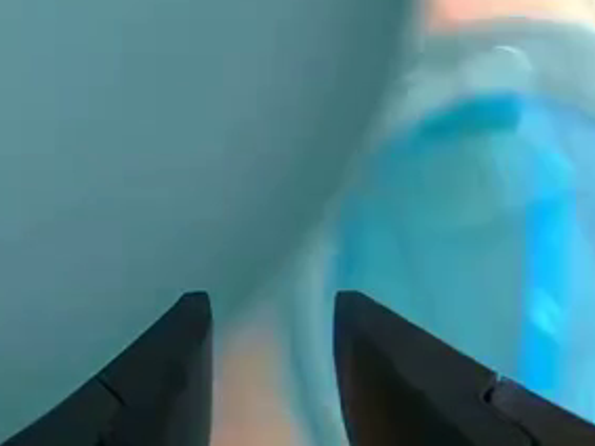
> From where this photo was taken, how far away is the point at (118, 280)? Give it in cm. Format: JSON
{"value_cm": 15.9}
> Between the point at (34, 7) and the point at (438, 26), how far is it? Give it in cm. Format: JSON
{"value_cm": 11.4}
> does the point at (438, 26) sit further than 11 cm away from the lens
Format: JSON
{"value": true}
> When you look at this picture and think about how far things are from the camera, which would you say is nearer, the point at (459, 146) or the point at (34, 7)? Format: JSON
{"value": "point at (34, 7)"}
